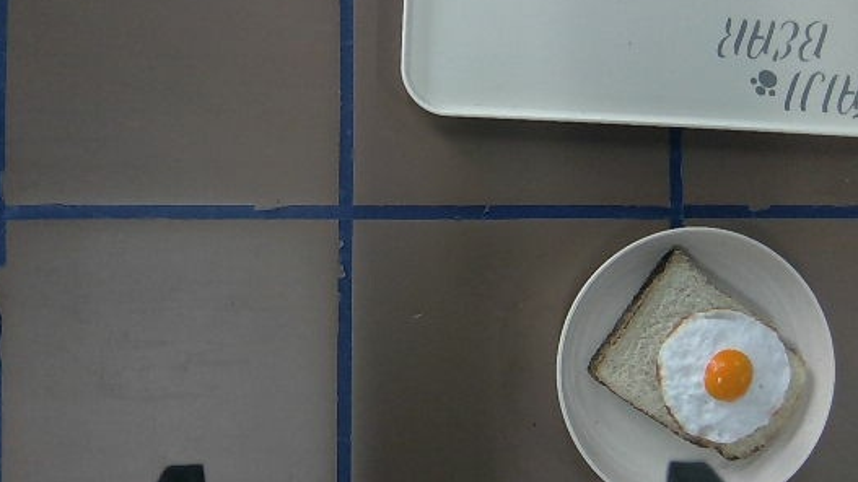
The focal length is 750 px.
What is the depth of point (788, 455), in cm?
52.4
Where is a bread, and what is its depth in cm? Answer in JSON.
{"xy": [679, 290], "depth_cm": 52.5}
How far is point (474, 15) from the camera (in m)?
0.541
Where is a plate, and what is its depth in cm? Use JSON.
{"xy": [629, 450], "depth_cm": 53.2}
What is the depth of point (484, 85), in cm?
54.0
